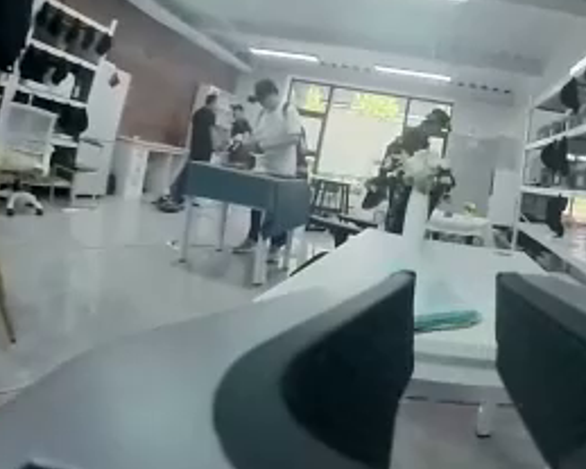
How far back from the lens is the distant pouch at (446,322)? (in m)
0.53
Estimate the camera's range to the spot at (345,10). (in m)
3.69
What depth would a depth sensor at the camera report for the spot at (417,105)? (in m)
4.27
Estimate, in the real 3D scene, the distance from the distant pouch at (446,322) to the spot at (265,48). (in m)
5.06
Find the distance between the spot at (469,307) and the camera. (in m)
0.63
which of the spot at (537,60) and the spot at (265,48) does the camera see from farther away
spot at (265,48)
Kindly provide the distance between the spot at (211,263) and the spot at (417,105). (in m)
3.22
